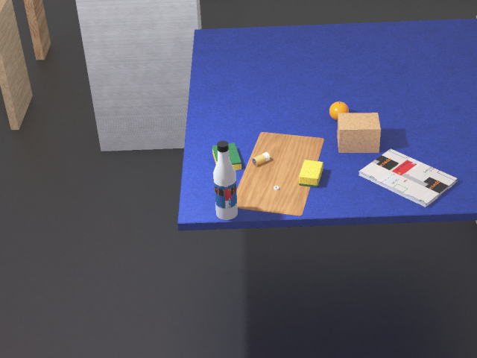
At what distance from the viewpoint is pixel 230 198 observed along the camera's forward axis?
2169mm

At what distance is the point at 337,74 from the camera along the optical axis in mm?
2852

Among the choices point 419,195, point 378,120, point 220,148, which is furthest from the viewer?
point 378,120

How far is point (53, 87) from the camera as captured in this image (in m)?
4.359

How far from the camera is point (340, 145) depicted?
7.989 feet

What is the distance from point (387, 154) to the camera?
94.92 inches

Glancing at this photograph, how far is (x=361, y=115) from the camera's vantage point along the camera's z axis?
2.461 m

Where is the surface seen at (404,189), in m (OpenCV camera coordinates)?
(0.469, 0.028, 2.270)

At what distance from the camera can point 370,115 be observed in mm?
2459

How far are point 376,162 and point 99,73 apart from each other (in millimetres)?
1640

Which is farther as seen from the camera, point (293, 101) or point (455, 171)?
point (293, 101)

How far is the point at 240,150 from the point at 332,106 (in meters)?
0.342

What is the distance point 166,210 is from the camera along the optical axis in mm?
3441

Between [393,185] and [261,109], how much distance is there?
1.934ft

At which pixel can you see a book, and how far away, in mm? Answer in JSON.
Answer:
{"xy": [408, 177], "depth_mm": 2312}

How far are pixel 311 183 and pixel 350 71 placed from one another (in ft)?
2.337

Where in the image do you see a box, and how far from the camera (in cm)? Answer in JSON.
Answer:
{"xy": [358, 133], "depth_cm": 240.5}

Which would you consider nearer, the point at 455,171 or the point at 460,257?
the point at 455,171

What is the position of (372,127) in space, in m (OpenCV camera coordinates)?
(0.401, -0.155, 2.404)
